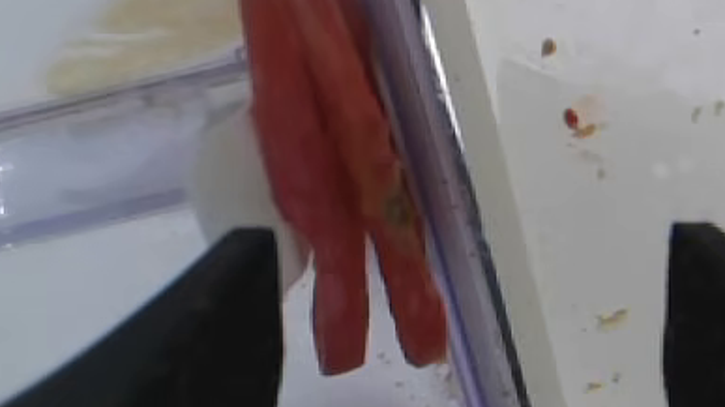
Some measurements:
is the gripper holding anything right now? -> no, its fingers are open and don't seem to be holding anything.
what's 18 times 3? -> 54
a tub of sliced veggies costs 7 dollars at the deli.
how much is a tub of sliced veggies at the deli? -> it costs 7 dollars.
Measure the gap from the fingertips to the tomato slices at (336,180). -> approximately 7.0 centimetres
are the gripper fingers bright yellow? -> no, they're black.
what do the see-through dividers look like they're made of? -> clear plastic
